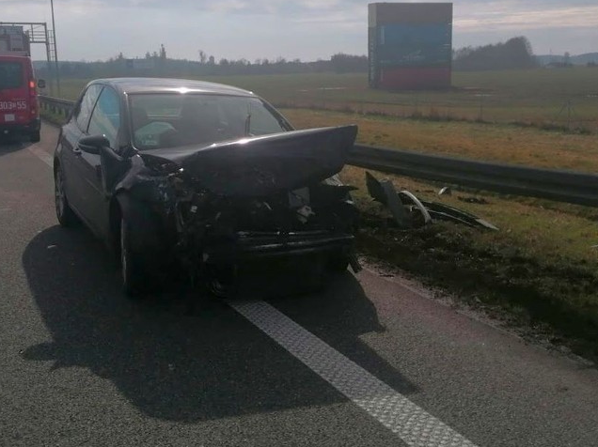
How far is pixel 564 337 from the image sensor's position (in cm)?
527

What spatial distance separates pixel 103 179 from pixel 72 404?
2853mm

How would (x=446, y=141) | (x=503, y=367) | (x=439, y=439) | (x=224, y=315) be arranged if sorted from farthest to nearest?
1. (x=446, y=141)
2. (x=224, y=315)
3. (x=503, y=367)
4. (x=439, y=439)

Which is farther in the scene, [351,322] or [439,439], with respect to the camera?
[351,322]

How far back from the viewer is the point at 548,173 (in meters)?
6.94

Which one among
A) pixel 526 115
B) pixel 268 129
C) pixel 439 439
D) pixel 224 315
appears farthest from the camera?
pixel 526 115

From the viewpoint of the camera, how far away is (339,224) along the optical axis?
19.5 feet

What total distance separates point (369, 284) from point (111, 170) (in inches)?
90.7

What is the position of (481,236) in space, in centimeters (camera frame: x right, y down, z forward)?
(173, 12, 768)

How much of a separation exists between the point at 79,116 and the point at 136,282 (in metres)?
3.26

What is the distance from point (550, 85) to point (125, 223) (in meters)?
75.3

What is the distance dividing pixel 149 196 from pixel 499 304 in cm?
268

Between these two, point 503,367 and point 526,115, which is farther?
point 526,115

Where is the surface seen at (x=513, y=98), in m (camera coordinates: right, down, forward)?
(15.26, -8.93, 57.34)

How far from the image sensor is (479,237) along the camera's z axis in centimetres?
763

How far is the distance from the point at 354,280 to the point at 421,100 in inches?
2045

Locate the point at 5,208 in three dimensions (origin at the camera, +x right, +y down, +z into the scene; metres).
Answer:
(-3.77, -0.20, 10.19)

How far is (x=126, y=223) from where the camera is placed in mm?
5959

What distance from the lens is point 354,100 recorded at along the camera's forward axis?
53.7 meters

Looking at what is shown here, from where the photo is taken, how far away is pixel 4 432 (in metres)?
3.83

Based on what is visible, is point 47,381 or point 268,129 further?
point 268,129

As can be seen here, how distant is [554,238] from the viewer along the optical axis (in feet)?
26.2

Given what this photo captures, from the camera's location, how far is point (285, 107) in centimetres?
4200
